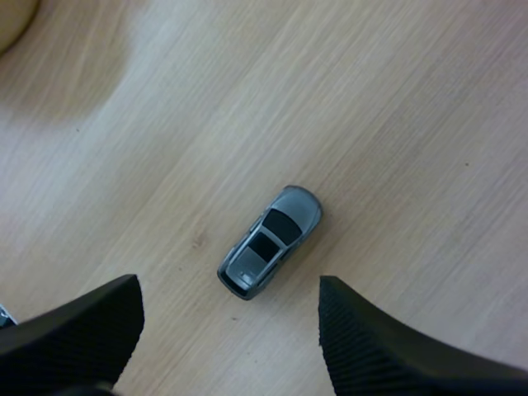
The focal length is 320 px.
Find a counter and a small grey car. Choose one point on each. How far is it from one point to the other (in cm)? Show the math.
Counter: pixel (412, 124), depth ~ 17.5 cm
Small grey car: pixel (270, 241), depth ~ 16.1 cm
Difference across the image ~ 10.0 cm
Depth difference = 17.5 - 16.1 = 1.4 cm
Distance = sqrt(difference across the image**2 + depth difference**2) = sqrt(10.0**2 + 1.4**2) = 10.1 cm
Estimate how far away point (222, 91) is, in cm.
19.7
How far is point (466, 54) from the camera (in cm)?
17.3
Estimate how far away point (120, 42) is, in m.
0.21
